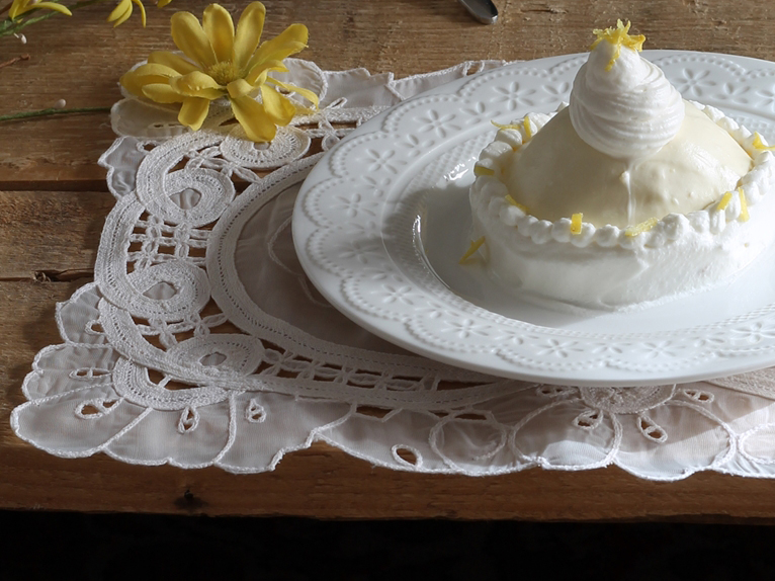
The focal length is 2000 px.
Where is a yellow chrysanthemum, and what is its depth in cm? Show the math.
Location: (225, 70)
Edges: (127, 73), (317, 97)
Span in pixels = √((317 - 127)² + (97 - 73)²) = 192 px
Physical span ≈ 7.3 cm
Distance = focal length × physical span / span in pixels = 2000 × 7.3 / 192 = 76.0 cm
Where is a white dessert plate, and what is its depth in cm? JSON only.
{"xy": [728, 328], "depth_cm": 60.0}
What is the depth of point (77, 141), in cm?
75.4
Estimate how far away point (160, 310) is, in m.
0.66
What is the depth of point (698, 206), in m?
0.62
